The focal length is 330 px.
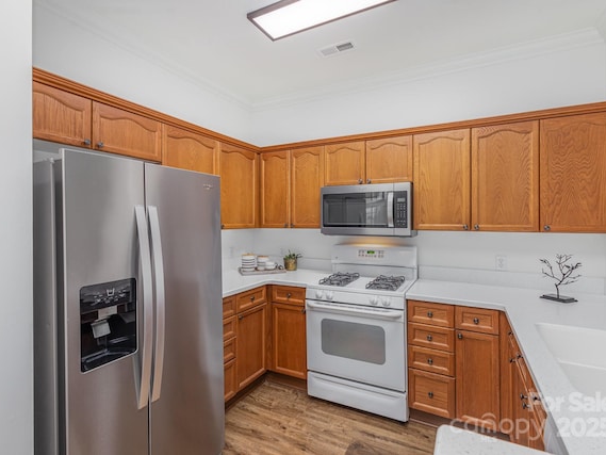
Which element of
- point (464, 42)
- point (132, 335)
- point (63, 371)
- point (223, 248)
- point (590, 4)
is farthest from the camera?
point (223, 248)

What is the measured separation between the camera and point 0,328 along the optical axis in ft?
3.96

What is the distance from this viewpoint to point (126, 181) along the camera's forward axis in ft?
4.66

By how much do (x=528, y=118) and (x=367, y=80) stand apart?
140 centimetres

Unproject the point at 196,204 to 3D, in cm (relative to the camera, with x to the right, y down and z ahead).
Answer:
(-58, -13, 178)

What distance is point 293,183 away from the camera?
317 centimetres

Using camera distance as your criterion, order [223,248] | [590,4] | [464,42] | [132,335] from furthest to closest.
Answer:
1. [223,248]
2. [464,42]
3. [590,4]
4. [132,335]

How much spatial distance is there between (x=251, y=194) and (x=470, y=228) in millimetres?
1948

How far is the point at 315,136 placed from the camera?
3411 mm

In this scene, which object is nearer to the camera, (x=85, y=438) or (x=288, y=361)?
(x=85, y=438)

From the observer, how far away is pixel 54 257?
49.7 inches

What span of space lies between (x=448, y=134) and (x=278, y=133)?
5.83ft

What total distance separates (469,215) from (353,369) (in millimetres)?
1444

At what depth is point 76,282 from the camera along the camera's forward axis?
1245 mm

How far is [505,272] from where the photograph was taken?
2606mm

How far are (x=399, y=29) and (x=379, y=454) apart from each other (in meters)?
2.83

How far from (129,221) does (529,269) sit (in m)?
2.75

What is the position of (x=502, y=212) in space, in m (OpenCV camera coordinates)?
(1.43, -0.11, 2.38)

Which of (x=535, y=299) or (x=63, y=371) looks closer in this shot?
(x=63, y=371)

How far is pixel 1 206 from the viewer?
1212mm

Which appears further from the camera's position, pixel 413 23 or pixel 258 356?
pixel 258 356

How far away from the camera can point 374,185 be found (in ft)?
8.92

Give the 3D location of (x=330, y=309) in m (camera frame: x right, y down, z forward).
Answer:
(0.21, 0.63, 2.52)
